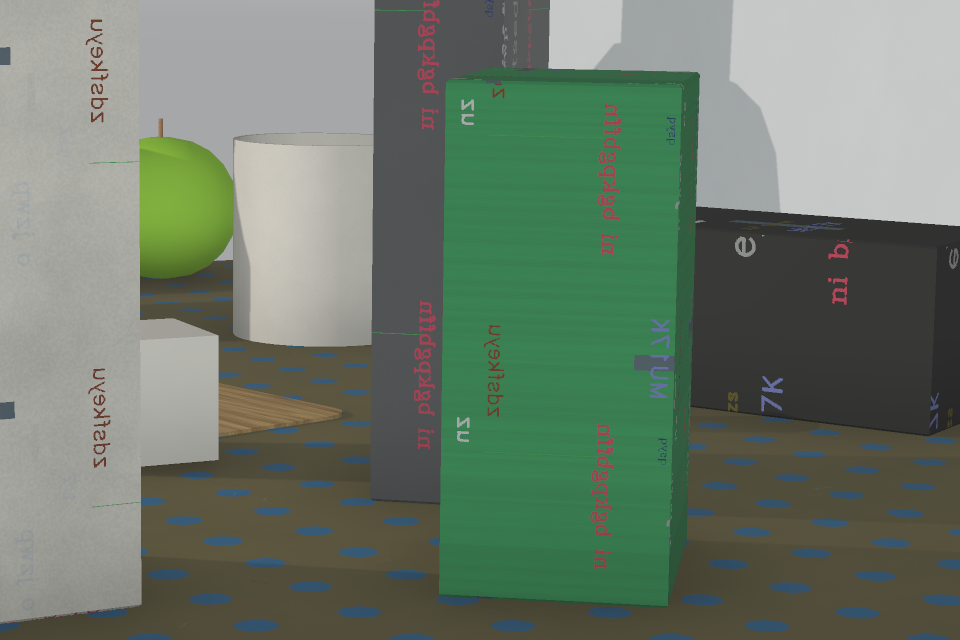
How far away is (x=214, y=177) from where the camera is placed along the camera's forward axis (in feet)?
4.270

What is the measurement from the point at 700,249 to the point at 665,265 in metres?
0.307

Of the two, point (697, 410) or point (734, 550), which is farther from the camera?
point (697, 410)

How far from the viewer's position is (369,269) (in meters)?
1.103

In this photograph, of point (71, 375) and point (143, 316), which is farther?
point (143, 316)

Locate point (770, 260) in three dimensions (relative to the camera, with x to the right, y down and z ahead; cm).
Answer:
(11.1, -2.3, 93.9)

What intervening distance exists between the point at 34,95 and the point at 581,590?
7.72 inches

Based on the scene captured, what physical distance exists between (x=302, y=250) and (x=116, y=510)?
17.84 inches

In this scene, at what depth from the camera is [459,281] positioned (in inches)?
25.94

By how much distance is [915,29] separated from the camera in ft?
3.616

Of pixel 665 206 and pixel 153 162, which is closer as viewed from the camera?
pixel 665 206

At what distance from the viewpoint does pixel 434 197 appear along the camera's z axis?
2.532 feet

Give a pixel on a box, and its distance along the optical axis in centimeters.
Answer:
(567, 334), 65.7 centimeters

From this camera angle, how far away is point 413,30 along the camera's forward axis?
2.512 feet

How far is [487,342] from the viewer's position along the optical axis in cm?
66.0

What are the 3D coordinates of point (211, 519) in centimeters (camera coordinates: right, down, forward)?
(-8.3, 6.2, 76.1)

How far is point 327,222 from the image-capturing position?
1.093 metres

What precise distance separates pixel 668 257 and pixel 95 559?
6.73 inches
